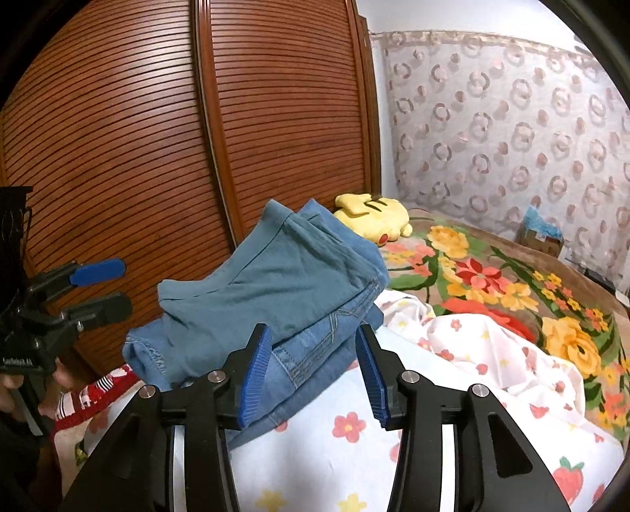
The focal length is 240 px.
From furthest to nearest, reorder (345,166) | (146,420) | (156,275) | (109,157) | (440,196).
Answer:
(440,196), (345,166), (156,275), (109,157), (146,420)

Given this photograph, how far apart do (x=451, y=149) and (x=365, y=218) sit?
102.7cm

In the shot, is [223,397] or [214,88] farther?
[214,88]

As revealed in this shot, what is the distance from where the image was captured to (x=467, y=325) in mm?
521

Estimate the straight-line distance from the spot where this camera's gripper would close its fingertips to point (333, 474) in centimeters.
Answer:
18.3

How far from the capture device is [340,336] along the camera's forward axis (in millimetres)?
224

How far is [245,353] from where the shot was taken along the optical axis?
0.095 metres

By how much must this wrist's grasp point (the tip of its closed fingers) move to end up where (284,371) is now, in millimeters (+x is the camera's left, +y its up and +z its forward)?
(22, -45, 66)

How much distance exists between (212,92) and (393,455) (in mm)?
835

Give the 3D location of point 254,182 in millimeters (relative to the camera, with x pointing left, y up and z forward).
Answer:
(175, 274, 746)

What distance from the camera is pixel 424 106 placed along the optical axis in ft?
4.104

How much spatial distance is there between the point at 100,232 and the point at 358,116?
1023mm

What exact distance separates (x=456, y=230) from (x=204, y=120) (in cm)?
95.7

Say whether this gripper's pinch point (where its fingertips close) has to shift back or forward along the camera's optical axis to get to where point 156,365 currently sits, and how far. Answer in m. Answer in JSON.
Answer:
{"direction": "forward", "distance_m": 0.080}

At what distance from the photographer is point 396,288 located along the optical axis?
68.3 centimetres

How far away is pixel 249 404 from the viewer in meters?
0.074

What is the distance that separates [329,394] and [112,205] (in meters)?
0.650

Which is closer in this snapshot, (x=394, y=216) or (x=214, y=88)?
(x=214, y=88)

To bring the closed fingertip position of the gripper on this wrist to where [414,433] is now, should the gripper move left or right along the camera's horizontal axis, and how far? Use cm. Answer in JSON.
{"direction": "right", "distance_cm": 2.7}

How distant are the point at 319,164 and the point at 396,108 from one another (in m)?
1.015

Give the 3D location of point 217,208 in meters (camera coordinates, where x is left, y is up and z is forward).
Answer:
(0.276, 0.185, 0.702)

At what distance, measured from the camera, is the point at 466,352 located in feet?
1.573

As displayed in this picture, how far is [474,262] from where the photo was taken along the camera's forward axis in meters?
0.743

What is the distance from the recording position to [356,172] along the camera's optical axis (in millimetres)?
1021

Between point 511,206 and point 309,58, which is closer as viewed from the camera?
point 309,58

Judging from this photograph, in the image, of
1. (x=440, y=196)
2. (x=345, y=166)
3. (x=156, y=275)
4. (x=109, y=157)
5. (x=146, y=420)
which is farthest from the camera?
(x=440, y=196)

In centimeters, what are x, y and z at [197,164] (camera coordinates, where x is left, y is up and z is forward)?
(31.4, 29.6, 60.9)
